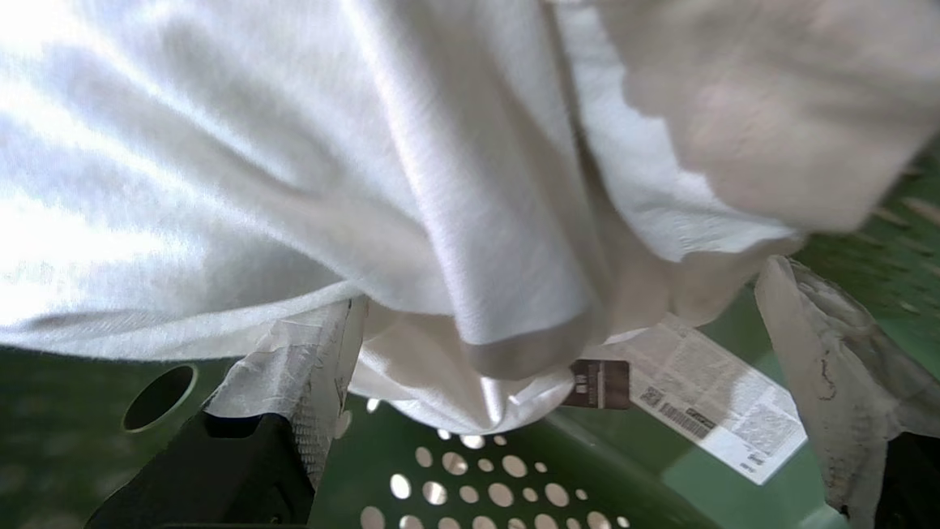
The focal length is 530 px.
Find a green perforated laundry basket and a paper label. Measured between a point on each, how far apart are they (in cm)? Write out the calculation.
Green perforated laundry basket: at (486, 519), depth ≈ 31.4 cm
Paper label: at (714, 397), depth ≈ 36.1 cm
Difference across the image ≈ 16.6 cm
Depth difference = 36.1 - 31.4 = 4.7 cm
Straight-line distance = √(difference across the image² + depth difference²) = √(16.6² + 4.7²) = 17.3 cm
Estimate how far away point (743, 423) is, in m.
0.361
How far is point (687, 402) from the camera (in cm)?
36.5
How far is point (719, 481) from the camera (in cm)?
37.3
